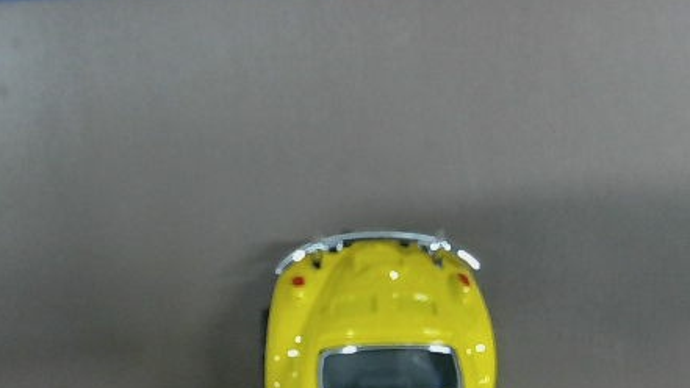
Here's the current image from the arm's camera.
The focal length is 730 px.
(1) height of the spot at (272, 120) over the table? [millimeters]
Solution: It's 0 mm up.
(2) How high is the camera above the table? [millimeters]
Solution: It's 158 mm up.
